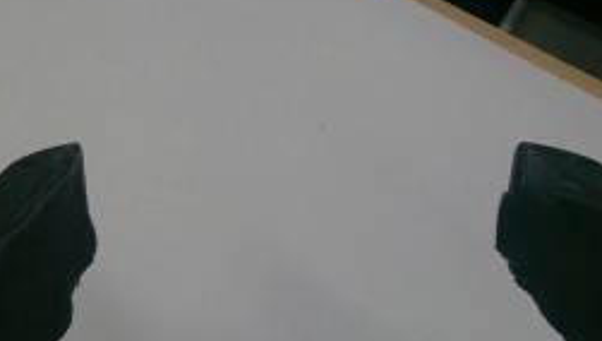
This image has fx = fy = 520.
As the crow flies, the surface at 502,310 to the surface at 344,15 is 9.6 inches.
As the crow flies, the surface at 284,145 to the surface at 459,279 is 3.8 inches.
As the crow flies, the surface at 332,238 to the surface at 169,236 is 2.6 inches.
